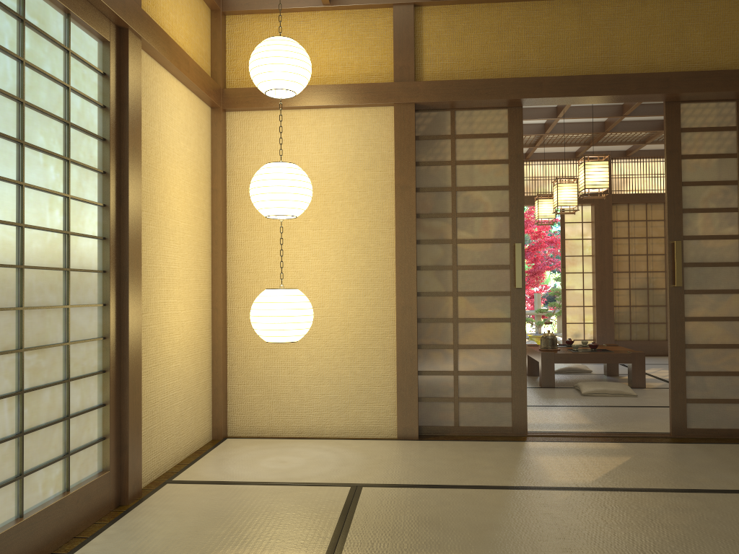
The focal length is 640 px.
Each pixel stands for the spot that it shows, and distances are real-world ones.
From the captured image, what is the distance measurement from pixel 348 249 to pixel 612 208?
6.34 metres

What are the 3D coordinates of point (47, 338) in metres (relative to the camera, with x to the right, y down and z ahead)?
(-1.24, 0.24, 2.47)

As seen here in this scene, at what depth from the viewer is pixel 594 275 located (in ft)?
30.7

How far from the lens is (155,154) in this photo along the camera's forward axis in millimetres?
3423

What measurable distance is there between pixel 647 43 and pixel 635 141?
467 cm

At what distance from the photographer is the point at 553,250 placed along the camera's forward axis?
1241cm

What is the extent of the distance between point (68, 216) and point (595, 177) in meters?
4.47

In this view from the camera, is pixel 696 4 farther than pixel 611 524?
Yes

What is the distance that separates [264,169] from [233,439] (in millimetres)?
1822

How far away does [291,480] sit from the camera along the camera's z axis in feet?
10.8

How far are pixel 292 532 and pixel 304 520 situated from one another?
0.14 m

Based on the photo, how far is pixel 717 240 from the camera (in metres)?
4.24

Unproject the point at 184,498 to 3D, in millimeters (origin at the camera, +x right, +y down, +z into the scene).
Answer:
(-876, 1047, 3029)

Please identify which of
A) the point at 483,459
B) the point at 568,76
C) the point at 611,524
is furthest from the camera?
the point at 568,76

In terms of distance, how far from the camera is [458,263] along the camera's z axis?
439cm

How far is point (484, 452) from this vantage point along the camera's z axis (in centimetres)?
383

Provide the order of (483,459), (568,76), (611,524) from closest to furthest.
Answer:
1. (611,524)
2. (483,459)
3. (568,76)

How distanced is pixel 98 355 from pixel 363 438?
1.98 metres

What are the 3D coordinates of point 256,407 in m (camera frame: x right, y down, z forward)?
(-0.77, 0.89, 4.36)

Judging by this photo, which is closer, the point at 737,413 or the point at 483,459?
the point at 483,459

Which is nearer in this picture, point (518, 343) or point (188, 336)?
point (188, 336)

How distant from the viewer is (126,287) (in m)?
2.99

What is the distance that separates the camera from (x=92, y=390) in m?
2.79
